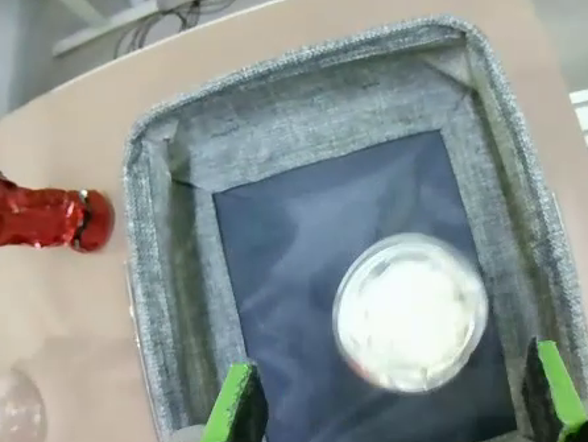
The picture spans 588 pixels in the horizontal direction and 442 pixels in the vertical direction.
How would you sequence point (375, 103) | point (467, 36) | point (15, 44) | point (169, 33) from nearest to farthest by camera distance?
point (467, 36)
point (375, 103)
point (169, 33)
point (15, 44)

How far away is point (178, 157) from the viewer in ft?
1.012

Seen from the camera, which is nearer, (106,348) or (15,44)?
(106,348)

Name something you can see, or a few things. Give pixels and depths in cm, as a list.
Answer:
- dented red can (28, 210): 28.8 cm

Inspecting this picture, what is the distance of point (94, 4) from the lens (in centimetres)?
146.3

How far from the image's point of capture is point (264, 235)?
1.044 feet

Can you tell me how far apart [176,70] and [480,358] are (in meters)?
0.313

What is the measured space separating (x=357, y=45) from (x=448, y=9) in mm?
124

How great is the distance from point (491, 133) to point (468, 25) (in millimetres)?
71

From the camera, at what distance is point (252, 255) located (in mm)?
318

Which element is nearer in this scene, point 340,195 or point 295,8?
point 340,195

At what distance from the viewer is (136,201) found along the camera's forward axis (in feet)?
0.890

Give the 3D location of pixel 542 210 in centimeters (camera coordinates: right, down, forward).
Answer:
(11.9, -0.6, 20.8)

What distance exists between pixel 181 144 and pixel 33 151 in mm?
193

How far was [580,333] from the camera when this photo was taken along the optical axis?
19.1 centimetres

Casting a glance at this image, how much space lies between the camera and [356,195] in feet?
1.012

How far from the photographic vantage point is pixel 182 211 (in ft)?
1.013

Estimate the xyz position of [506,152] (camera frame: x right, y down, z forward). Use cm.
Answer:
(11.2, -3.7, 23.4)
